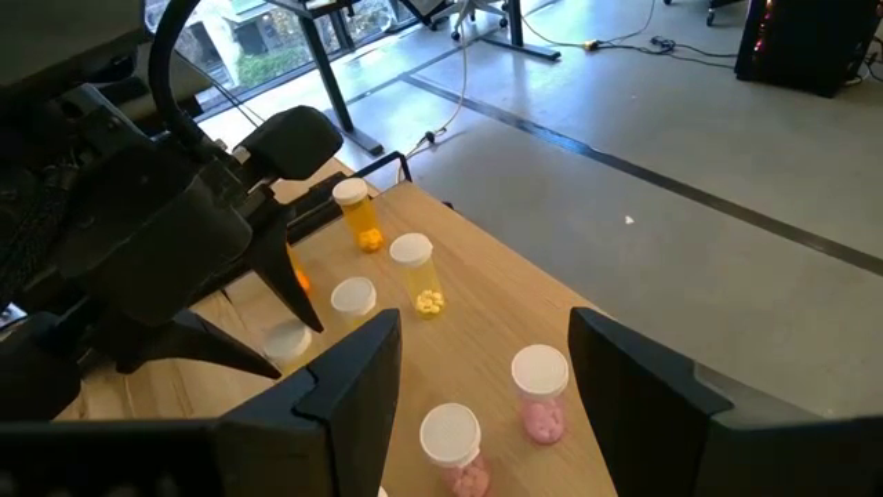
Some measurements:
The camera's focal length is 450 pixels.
[request] Tell me the distance from the viewpoint to the white cap located at <449, 427>. Measure in centimetres. A rough figure will do. Return JSON.
[reply] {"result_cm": 20}
[request] More than 1 cm wide: is that true of the white cap located at <449, 427>? Return JSON.
[reply] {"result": true}
[request] how far away is the yellow medicine bottle located at <351, 191> from the camera in this shot
Measure in centimetres. A rough figure will do. Return JSON.
[reply] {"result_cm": 35}
[request] How far apart are the white cap located at <449, 427> and the yellow medicine bottle located at <351, 191> in real space, point to point, in centimetres? A rough figure will do. Return JSON.
[reply] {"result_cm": 21}
